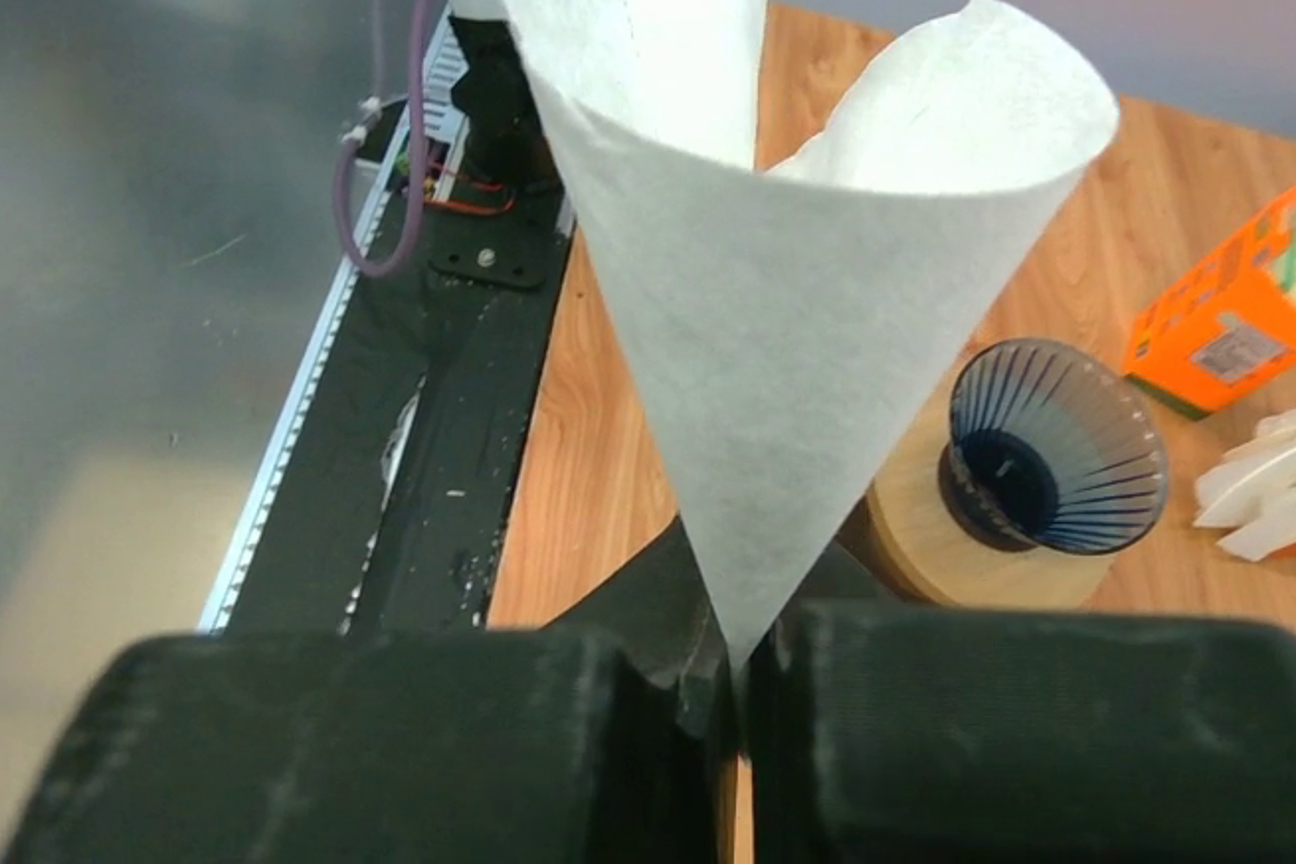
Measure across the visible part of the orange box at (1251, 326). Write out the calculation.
Real size ≈ 9.1 cm
Endpoints: (1199, 263), (1287, 368)
Size in pixels = √((1287 - 1199)² + (368 - 263)²) = 137 px
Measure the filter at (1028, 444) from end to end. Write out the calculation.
Real size ≈ 8.7 cm
Endpoints: (948, 440), (1161, 452)
Size in pixels = √((1161 - 948)² + (452 - 440)²) = 213 px
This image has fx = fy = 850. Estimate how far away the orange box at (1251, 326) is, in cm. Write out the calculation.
Depth = focal length · real size / size in pixels = 850 · 9.1 / 137 = 56.5 cm
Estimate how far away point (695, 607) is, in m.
0.08
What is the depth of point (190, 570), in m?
0.42
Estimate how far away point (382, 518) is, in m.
0.45
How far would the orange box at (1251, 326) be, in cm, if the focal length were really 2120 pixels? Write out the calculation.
Depth = focal length · real size / size in pixels = 2120 · 9.1 / 137 = 140.8 cm
